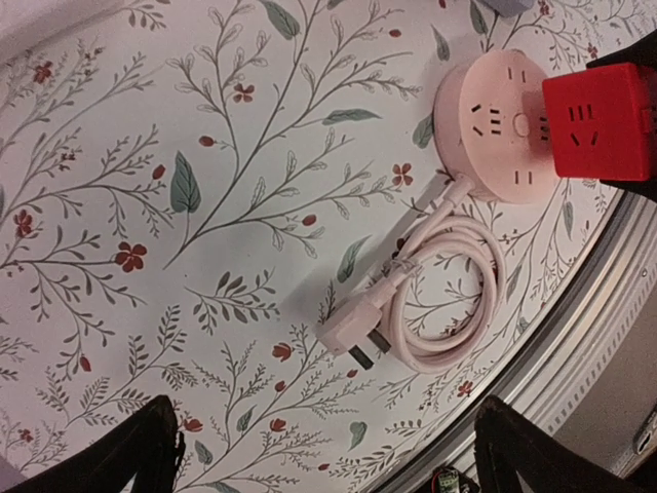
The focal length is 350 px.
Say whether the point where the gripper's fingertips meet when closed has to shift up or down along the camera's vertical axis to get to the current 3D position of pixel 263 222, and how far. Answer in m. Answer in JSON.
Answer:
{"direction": "up", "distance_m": 0.063}

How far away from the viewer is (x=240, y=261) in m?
0.19

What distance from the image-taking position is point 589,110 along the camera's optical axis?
0.14 m

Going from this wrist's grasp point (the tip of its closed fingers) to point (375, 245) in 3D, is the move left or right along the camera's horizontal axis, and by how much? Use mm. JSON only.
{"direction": "right", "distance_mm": 29}

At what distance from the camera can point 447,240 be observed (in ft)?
0.69

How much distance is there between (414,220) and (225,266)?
115mm

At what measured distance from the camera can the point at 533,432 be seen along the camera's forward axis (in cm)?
6.8

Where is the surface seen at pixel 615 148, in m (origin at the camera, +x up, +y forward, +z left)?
(0.047, 0.130, -0.146)

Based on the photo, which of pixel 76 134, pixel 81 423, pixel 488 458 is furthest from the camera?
pixel 81 423

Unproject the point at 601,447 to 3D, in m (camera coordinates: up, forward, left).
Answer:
(-0.310, 0.349, -0.415)

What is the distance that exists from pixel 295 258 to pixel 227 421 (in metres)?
0.12

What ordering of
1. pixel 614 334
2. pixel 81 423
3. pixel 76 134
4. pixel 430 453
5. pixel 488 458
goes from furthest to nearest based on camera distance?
pixel 614 334 → pixel 430 453 → pixel 81 423 → pixel 76 134 → pixel 488 458

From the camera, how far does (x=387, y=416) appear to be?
9.03 inches

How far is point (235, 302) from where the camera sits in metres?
0.19

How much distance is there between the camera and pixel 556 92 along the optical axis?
6.09 inches

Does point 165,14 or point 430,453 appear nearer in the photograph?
point 165,14

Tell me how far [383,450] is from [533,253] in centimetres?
19.2

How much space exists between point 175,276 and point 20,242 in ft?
0.34

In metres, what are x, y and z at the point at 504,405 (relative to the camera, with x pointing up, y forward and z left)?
(-0.046, 0.083, -0.051)

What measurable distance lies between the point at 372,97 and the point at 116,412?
0.26m

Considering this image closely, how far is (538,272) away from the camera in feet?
0.80

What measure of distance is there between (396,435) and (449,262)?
138 millimetres

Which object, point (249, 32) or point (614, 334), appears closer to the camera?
point (249, 32)

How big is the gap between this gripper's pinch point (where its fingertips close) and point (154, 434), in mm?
49

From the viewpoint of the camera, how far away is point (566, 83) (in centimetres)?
14.6

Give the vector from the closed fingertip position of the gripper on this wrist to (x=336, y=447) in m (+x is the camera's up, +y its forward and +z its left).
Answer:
(-0.097, 0.131, -0.007)

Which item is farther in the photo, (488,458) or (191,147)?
(191,147)
